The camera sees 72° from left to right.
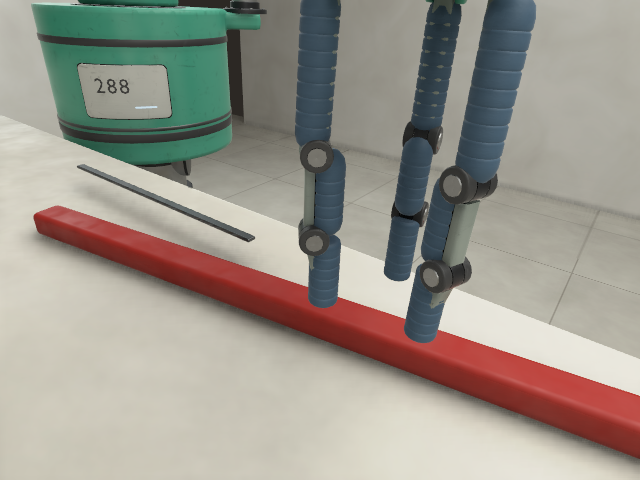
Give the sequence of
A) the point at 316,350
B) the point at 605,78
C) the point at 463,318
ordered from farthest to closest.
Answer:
the point at 605,78 → the point at 463,318 → the point at 316,350

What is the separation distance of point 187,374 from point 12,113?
2.556 metres

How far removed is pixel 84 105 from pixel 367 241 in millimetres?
1575

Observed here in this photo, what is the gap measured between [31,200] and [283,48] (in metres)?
3.417

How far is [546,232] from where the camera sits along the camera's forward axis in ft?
7.680

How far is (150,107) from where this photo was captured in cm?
76.9

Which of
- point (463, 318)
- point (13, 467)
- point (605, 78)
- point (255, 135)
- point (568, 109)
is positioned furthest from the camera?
point (255, 135)

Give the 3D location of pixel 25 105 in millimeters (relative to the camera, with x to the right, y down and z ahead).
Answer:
(-1529, -698, 2267)

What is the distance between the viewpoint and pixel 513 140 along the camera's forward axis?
2.774m

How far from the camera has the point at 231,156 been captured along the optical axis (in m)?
3.286

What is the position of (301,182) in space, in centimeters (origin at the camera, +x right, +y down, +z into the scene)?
(-12.1, -37.7, 286.3)

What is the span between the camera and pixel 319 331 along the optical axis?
0.313m

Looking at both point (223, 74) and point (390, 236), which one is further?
point (223, 74)

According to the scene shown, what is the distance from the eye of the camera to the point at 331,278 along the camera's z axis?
0.721 feet

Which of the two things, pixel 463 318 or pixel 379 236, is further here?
pixel 379 236

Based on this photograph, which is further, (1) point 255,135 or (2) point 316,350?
(1) point 255,135

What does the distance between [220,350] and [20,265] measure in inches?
8.81

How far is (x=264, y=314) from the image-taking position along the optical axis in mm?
332

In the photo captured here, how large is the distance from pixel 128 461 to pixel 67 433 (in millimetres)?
43

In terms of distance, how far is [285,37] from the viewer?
3.524m

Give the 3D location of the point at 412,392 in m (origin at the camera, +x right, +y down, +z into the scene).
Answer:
(0.059, 0.097, 0.279)

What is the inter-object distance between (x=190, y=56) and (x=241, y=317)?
607 mm

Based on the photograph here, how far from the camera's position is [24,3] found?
6.985 ft
